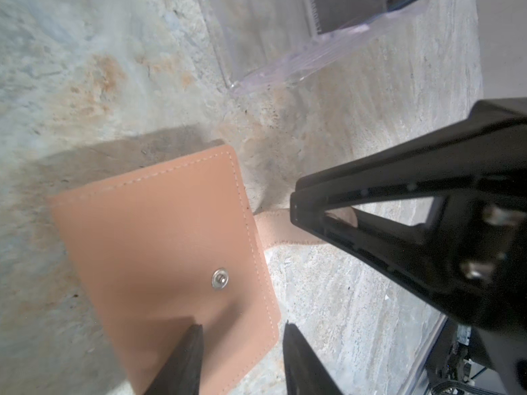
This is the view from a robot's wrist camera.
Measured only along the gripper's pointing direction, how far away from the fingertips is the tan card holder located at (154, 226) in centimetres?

Approx. 1.5 cm.

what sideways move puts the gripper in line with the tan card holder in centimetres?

Left: 3.4 cm.

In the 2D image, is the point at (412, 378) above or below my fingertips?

Below.

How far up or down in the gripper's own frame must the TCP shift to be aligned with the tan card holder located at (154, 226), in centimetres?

Up: 4.1 cm.

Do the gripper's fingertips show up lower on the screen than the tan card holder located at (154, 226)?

Yes.

